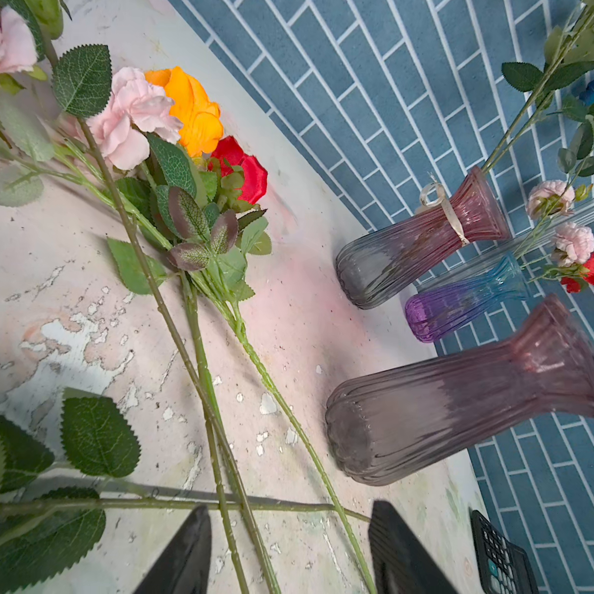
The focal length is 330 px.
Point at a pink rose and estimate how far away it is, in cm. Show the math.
Position in the image: (139, 106)
Opposite edges: (94, 137), (165, 95)
Apparent size = √((165 − 94)² + (137 − 95)²) = 82 px
True size ≈ 5.2 cm
Depth = focal length × true size ÷ apparent size = 330 × 5.2 ÷ 82 = 20.9 cm
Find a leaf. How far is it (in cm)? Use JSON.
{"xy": [83, 69], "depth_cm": 18.9}
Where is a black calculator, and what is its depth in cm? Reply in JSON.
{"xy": [506, 572], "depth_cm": 55.1}
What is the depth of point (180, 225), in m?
0.231
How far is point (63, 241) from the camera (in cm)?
20.1
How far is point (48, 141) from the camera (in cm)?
17.9
